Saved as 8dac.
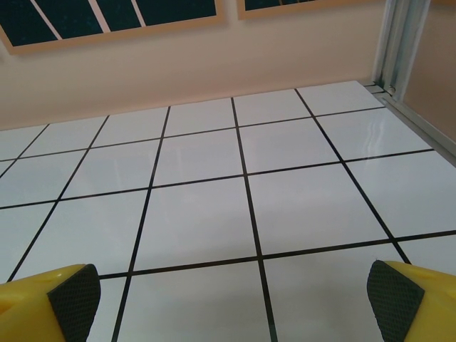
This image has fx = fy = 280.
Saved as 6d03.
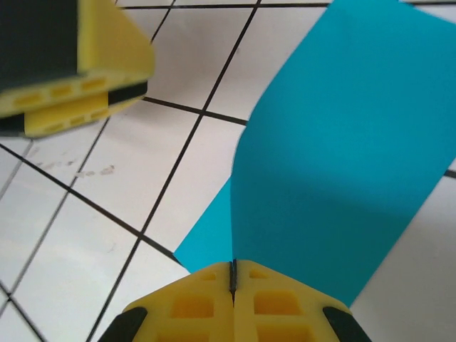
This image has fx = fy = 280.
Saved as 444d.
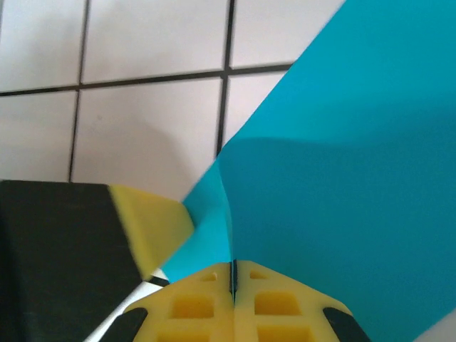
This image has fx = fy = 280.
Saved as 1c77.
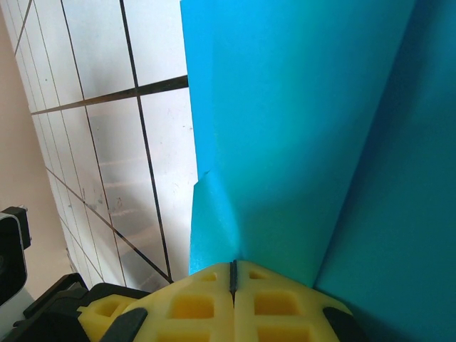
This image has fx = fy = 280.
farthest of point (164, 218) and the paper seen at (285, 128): point (164, 218)
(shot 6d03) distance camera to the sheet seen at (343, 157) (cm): 15.4
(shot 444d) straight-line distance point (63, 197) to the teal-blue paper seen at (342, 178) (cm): 9.5
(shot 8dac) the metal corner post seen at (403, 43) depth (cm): 41.5
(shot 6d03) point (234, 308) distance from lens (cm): 6.4
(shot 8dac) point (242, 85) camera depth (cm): 46.5
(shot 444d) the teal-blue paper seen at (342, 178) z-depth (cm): 10.1
